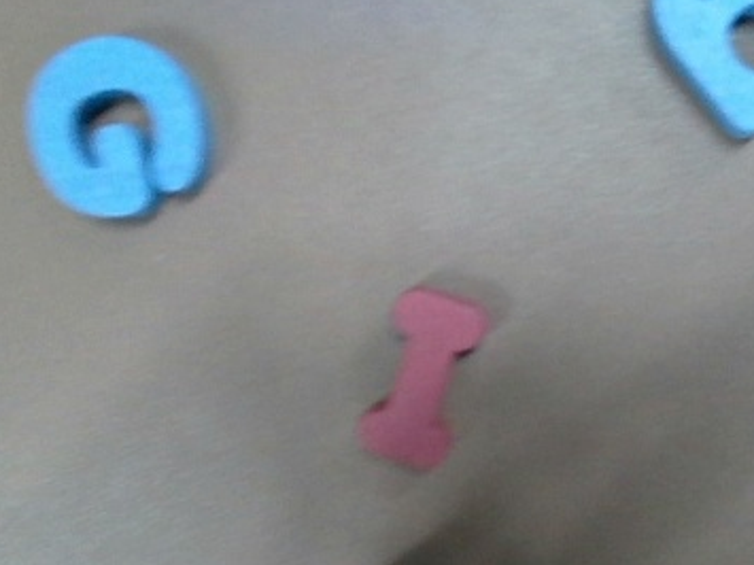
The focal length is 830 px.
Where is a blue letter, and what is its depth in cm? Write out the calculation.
Position in the image: (111, 175)
Edges: (36, 165), (194, 86)
Apparent size = √((194 - 36)² + (165 - 86)²) = 177 px
Real size ≈ 3.3 cm
Depth = focal length × real size / apparent size = 830 × 3.3 / 177 = 15.5 cm
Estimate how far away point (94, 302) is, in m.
0.161
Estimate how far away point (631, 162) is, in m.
0.148
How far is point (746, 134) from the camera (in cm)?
14.1
